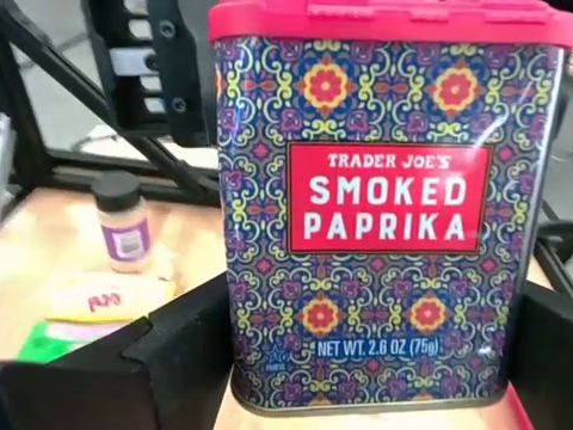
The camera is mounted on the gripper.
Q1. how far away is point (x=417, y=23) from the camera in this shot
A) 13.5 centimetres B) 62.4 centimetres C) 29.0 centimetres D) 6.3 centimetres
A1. D

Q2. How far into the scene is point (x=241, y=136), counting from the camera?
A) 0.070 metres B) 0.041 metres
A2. A

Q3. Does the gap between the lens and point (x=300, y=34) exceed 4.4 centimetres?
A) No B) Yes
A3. B

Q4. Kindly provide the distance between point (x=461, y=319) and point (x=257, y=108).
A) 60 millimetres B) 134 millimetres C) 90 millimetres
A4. A

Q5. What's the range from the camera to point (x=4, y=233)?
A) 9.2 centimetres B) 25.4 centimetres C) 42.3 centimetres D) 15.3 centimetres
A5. C

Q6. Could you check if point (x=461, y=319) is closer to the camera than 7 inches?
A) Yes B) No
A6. A

